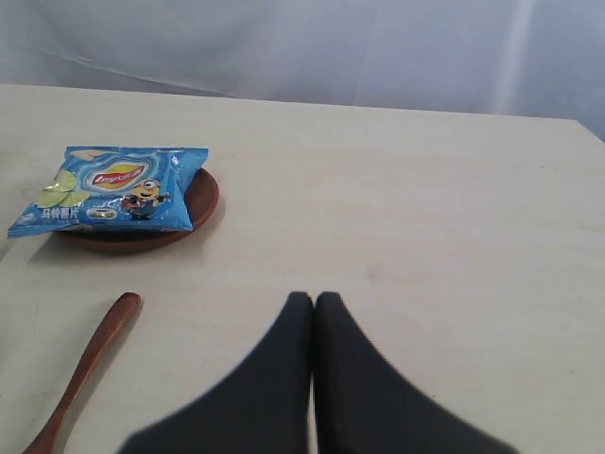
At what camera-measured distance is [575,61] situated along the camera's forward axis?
893mm

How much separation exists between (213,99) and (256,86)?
28.7 cm

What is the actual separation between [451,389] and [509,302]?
0.348 feet

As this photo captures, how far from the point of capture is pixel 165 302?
0.342 metres

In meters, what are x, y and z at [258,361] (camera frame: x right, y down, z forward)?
(-0.007, 0.027, 0.081)

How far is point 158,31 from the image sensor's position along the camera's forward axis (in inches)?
34.01

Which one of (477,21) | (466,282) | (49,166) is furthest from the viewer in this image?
(477,21)

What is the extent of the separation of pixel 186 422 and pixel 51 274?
0.343 meters

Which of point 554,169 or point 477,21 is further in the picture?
point 477,21

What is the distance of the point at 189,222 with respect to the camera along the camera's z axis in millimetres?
366

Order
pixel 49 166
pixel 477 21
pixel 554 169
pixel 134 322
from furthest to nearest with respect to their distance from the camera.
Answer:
pixel 477 21, pixel 554 169, pixel 49 166, pixel 134 322

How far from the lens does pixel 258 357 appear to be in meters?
0.083

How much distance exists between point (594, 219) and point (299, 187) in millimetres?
301

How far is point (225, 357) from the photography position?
1.009 ft

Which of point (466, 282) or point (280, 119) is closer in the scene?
point (466, 282)

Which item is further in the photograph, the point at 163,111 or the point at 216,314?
the point at 163,111

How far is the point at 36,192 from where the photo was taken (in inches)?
17.27

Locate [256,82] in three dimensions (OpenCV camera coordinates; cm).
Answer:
(-8.8, -24.7, 91.8)

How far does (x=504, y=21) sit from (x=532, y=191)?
18.78 inches

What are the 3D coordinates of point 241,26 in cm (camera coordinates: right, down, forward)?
(-11.0, -33.2, 85.6)

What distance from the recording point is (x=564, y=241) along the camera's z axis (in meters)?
0.444

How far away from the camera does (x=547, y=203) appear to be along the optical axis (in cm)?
49.7

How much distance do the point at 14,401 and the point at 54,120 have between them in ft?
1.259
